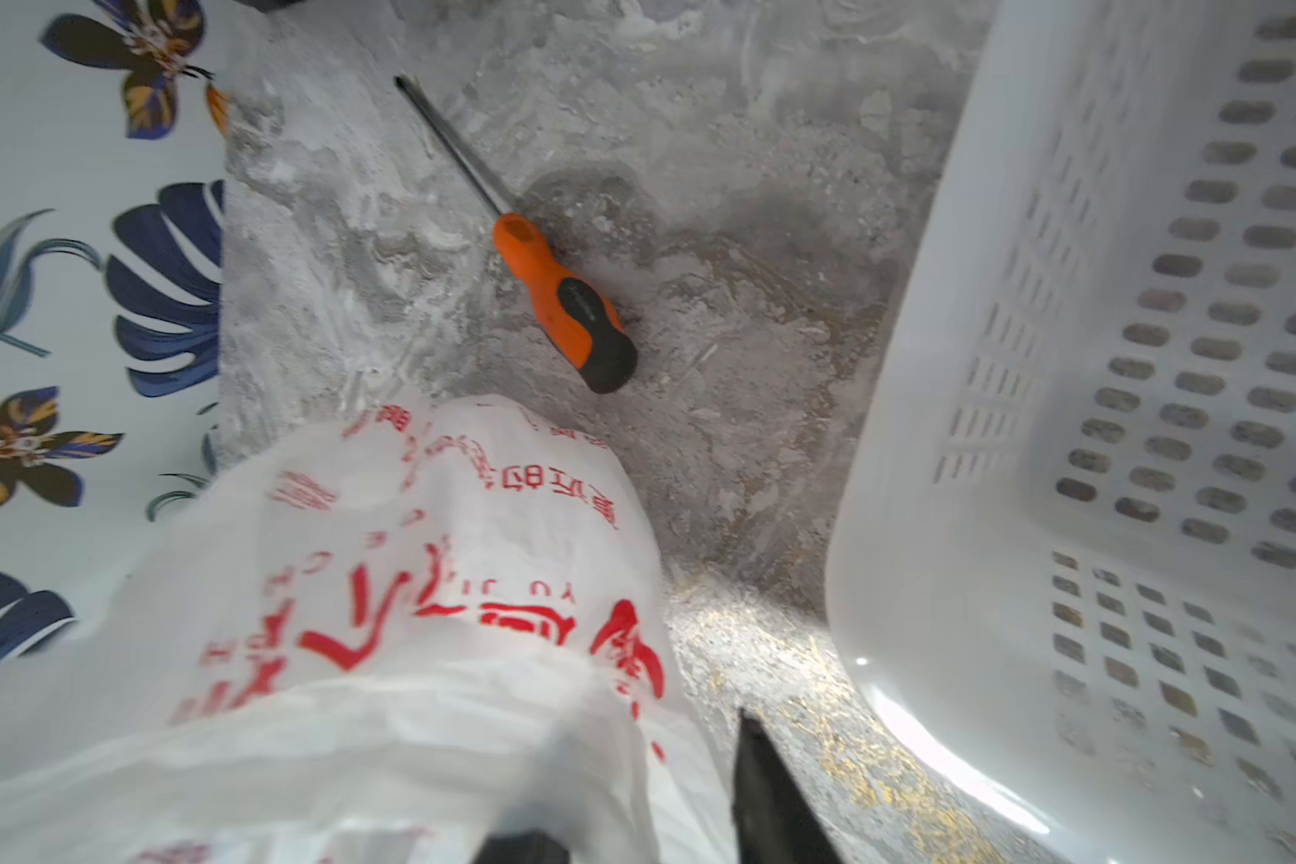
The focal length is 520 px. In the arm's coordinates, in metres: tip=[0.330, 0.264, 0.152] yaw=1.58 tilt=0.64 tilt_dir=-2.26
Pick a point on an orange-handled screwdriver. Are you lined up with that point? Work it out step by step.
Orange-handled screwdriver: at (561, 297)
Where the gripper would land if lowered vertically: (833, 563)
Offset right in the image: about -0.117 m
Offset up in the image: about 0.109 m
Image right, in the arm's axes = (cos(yaw), sin(yaw)) = (cos(1.58), sin(1.58)) = (-0.009, 1.000)
Image up, in the arm's axes = (-sin(yaw), cos(yaw)) = (-1.000, -0.009)
Move = offset right * image right + offset up * image up = -0.117 * (-0.009, 1.000) + 0.109 * (-1.000, -0.009) = (-0.108, -0.118) m
Target = tip + move = (0.330, 0.264) + (-0.108, -0.118) = (0.222, 0.146) m
Distance to move = sqrt((-0.108)^2 + (-0.118)^2) = 0.160 m
Lined up (within 0.02 m)? 0.160 >= 0.02, so no
